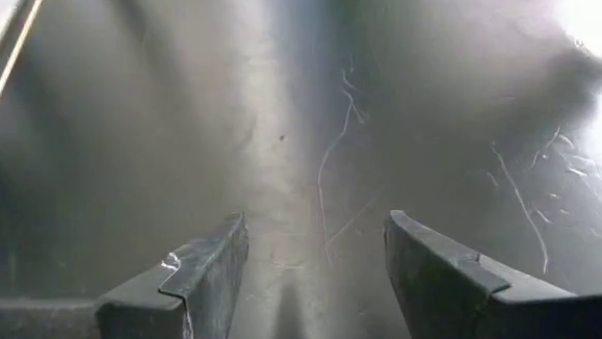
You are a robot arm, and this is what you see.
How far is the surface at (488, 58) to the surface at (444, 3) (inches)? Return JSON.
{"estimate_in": 2.6}

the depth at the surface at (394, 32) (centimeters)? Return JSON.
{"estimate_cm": 25.2}

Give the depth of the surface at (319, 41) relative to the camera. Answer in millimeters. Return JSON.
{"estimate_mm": 255}

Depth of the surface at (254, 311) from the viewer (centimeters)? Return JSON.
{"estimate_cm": 15.6}

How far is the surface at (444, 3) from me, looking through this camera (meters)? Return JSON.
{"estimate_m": 0.264}

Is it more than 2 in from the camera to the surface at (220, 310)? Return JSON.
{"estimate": true}

